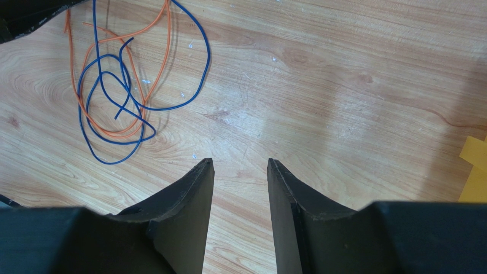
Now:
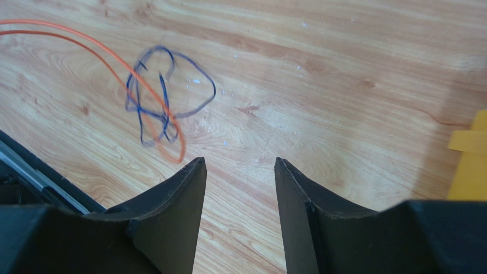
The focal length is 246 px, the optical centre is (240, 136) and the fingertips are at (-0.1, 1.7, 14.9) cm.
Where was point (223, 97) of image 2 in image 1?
[183, 101]
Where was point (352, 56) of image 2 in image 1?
[342, 43]
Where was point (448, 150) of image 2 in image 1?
[459, 157]
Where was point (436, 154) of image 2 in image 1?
[445, 161]
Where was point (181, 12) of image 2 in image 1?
out of view
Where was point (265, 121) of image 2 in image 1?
[239, 129]
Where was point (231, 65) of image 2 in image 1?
[187, 58]
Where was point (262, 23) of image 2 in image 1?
out of view
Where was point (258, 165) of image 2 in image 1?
[237, 179]
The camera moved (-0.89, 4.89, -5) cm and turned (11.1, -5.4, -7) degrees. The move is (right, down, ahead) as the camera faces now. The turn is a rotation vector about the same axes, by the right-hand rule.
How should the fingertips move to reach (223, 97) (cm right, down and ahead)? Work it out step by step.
Same point in image 1: (183, 101)
Lens distortion: small
Corrected for the turn = (183, 101) rotated by (-11.1, 5.4, 7) degrees = (209, 144)
Disparity in y = 144 - 97 = 47 px
Pixels from centre = 144 - 136 = 8 px
Depth = (focal length · move down - pixels from centre · move ahead) / disparity = (246 · 4.89 - 8 · (-5)) / 47 = (1202.94 - (-40)) / 47 = 1242.94 / 47 = 26.4 cm
Right of the camera = (x - centre x) · depth / focal length = (223 - 240) · 26.4 / 246 = -1.8 cm
Down from the camera = (y - centre y) · depth / focal length = (97 - 136) · 26.4 / 246 = -4.2 cm
Offset = (right, down, depth) - fingertips = (-1.8, -4.2, 26.4) - (-0.1, 1.7, 14.9) = (-1.7, -5.9, 11.5) cm
Is that point where the fingertips would close? no
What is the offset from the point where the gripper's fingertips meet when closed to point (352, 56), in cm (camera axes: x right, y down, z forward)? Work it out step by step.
Same point in image 1: (342, 43)
Lens distortion: small
Corrected for the turn = (342, 43) rotated by (-11.1, 5.4, 7) degrees = (372, 106)
Disparity in y = 106 - 56 = 50 px
Pixels from centre = 106 - 136 = -30 px
Depth = (focal length · move down - pixels from centre · move ahead) / disparity = (246 · 4.89 - (-30) · (-5)) / 50 = (1202.94 - 150) / 50 = 1052.94 / 50 = 21.1 cm
Right of the camera = (x - centre x) · depth / focal length = (352 - 240) · 21.1 / 246 = 9.6 cm
Down from the camera = (y - centre y) · depth / focal length = (56 - 136) · 21.1 / 246 = -6.9 cm
Offset = (right, down, depth) - fingertips = (9.6, -6.9, 21.1) - (-0.1, 1.7, 14.9) = (9.7, -8.6, 6.2) cm
Is that point where the fingertips would close? no
